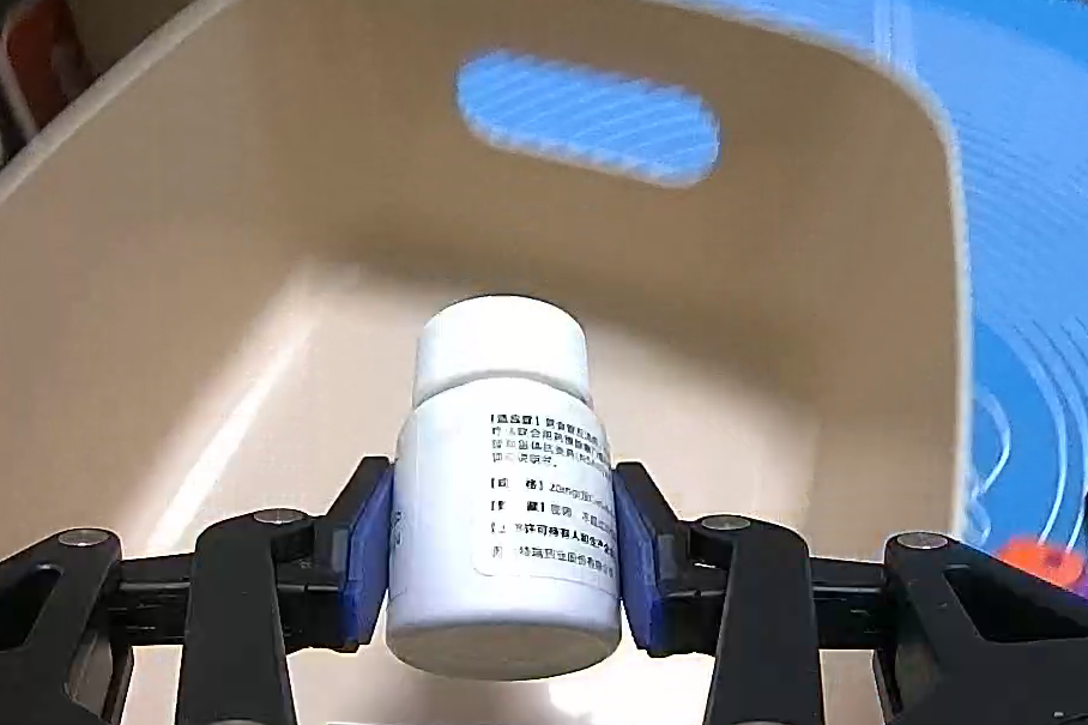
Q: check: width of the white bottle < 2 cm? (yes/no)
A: no
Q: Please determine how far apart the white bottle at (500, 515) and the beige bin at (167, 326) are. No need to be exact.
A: 17 cm
